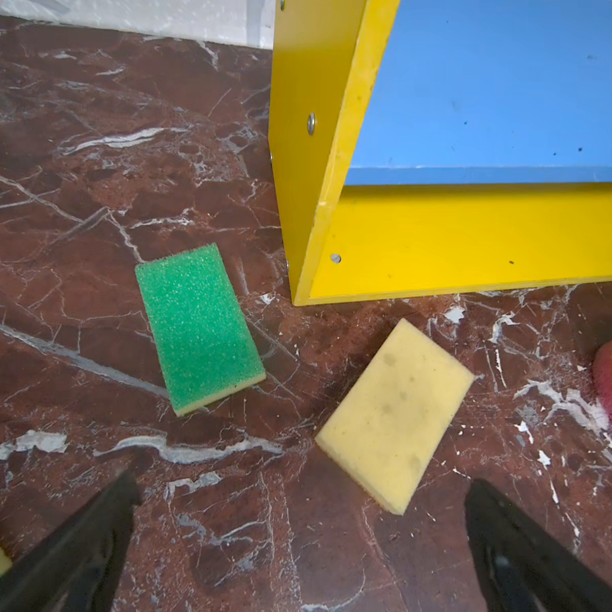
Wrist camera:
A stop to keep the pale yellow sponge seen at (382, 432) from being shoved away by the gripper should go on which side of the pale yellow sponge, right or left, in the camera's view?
Right
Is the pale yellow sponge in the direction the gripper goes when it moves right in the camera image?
Yes
